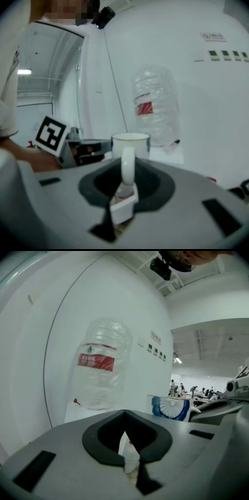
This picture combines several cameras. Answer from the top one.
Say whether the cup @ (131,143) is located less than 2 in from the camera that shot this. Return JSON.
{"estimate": false}

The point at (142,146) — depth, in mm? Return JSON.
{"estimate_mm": 112}

